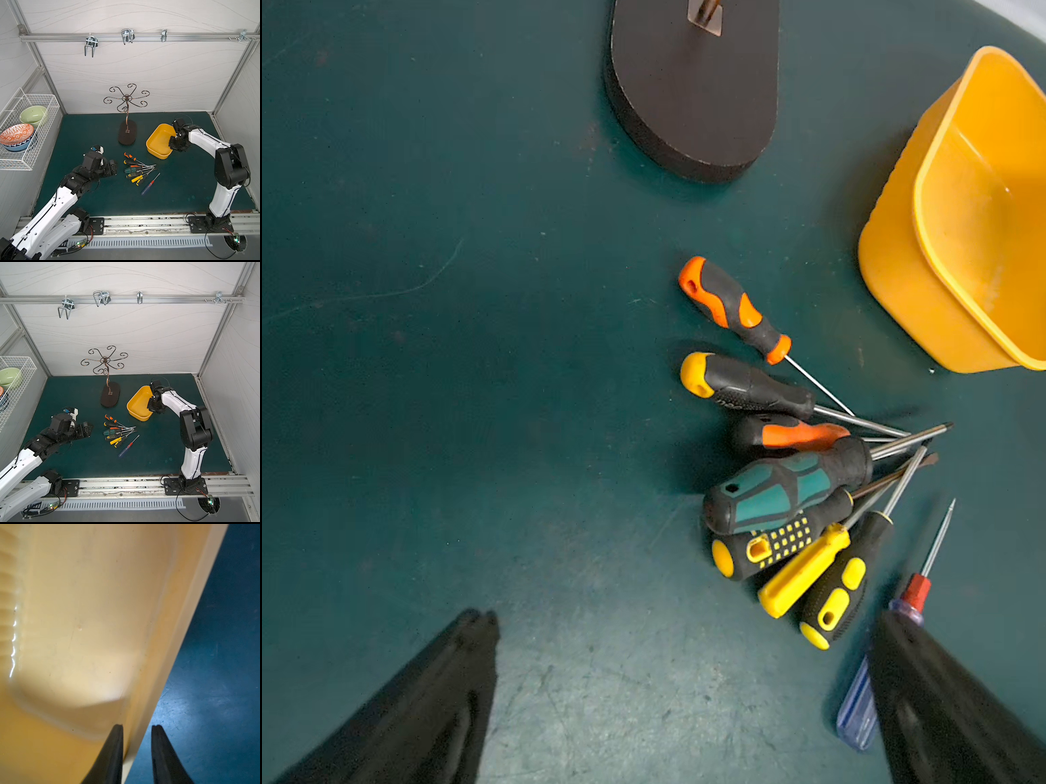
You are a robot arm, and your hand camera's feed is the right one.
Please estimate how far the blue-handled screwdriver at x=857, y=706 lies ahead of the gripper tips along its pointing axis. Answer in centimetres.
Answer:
approx. 9.6 centimetres
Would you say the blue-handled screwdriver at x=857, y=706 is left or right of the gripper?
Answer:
right
